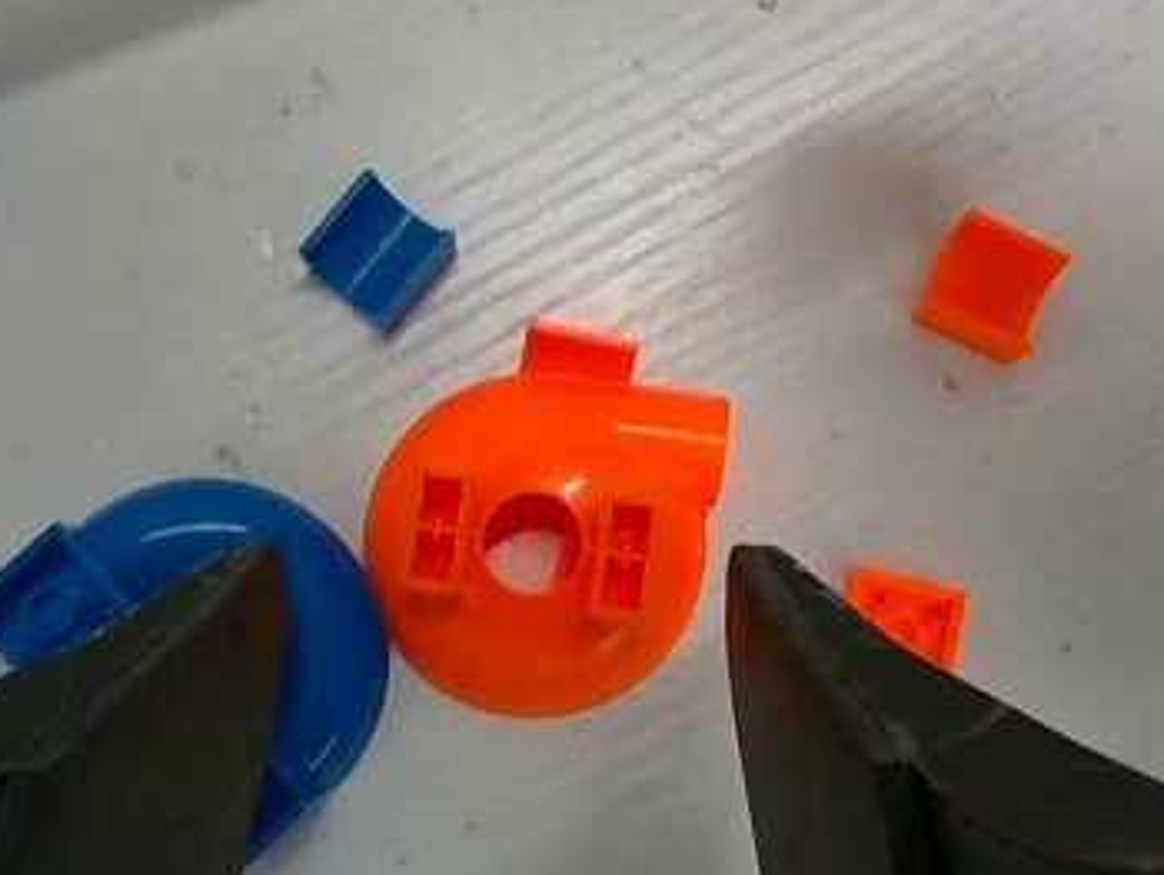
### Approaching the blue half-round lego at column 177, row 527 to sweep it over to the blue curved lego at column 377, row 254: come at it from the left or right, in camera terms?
left

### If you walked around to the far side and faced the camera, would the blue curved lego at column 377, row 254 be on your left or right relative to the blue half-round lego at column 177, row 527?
left

